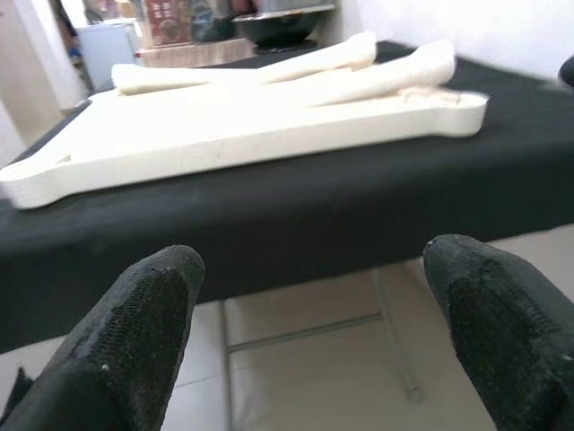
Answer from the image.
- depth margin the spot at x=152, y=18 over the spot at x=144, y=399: 114.9cm
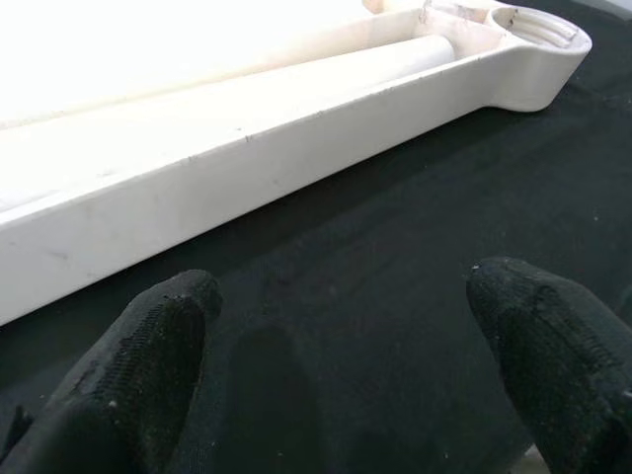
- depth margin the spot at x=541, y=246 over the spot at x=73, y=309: 5.8cm
